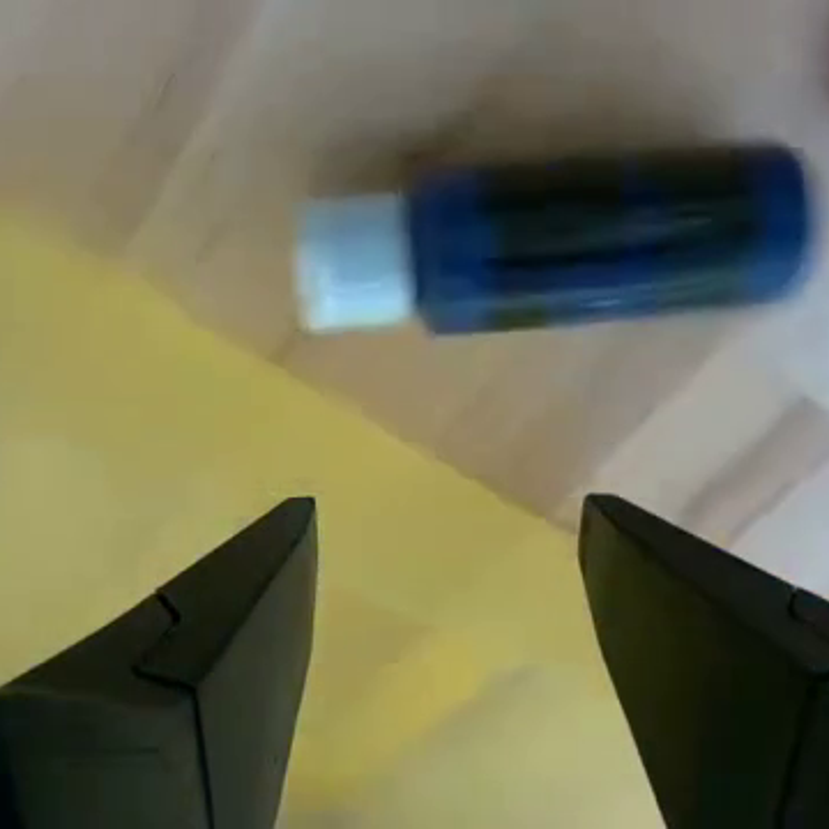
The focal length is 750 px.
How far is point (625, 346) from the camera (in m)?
0.188
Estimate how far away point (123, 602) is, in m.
0.225
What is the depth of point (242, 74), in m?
0.150
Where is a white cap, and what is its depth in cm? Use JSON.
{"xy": [355, 263], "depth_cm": 14.4}
